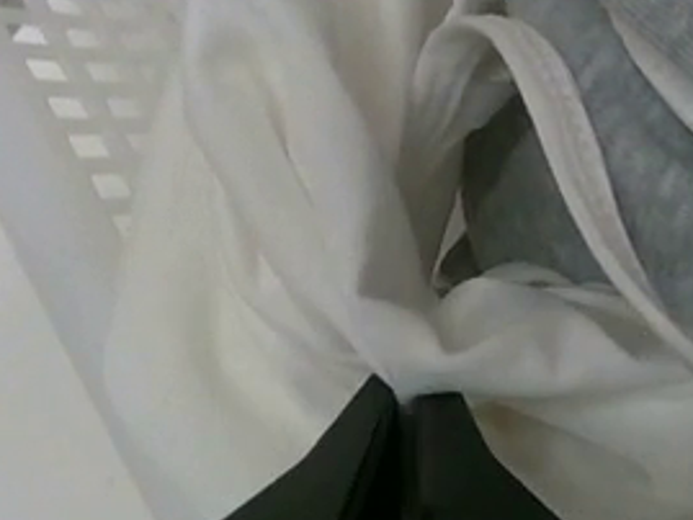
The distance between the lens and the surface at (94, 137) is 0.218 m.
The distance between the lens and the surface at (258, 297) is 0.153 m.
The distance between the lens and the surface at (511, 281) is 0.150 m.
